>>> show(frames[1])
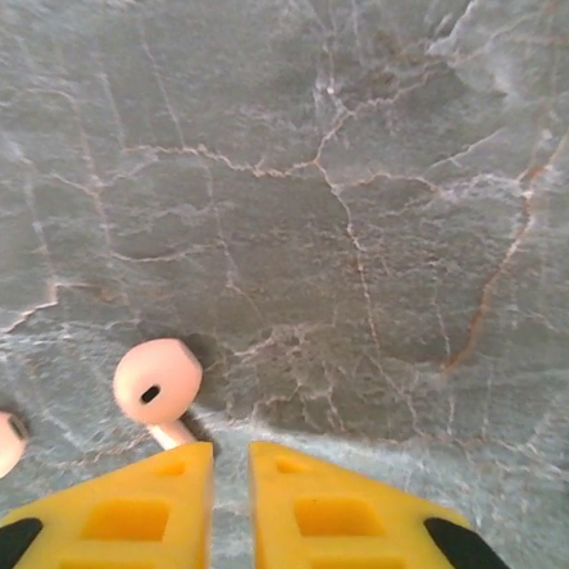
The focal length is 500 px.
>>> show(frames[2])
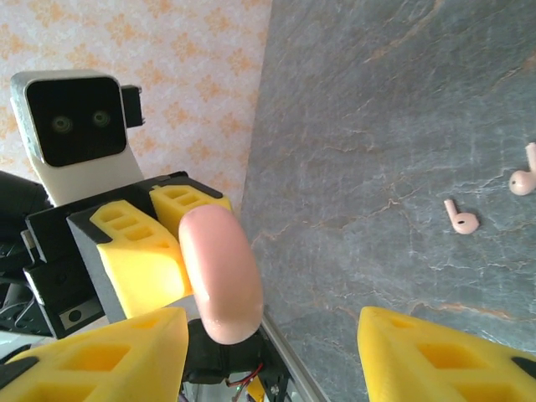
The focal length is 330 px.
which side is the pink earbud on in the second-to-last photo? left
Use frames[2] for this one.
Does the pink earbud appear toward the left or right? right
